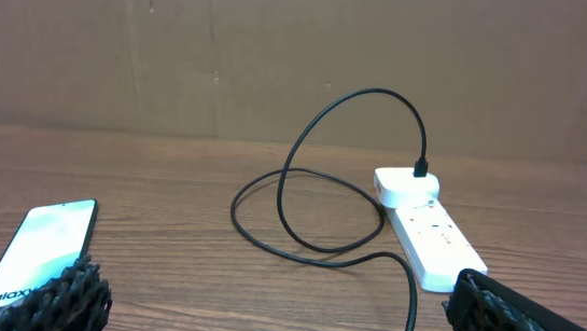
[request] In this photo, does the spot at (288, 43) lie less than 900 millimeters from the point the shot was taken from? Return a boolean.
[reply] true
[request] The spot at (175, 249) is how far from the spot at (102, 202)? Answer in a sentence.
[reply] Measured in 3D, the distance from the spot at (102, 202) to the spot at (175, 249) is 145 millimeters.
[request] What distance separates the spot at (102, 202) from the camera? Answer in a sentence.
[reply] The spot at (102, 202) lies at roughly 440 millimeters from the camera.
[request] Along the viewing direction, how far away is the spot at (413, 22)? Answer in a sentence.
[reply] Seen from the camera, the spot at (413, 22) lies at a depth of 525 millimeters.
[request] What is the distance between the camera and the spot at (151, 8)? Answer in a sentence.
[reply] The distance between the lens and the spot at (151, 8) is 549 millimeters.
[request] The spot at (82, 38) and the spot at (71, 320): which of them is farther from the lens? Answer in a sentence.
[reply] As for the spot at (82, 38) and the spot at (71, 320), the farther away is the spot at (82, 38).
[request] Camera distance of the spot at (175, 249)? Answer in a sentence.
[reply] The distance from the camera to the spot at (175, 249) is 368 millimeters.
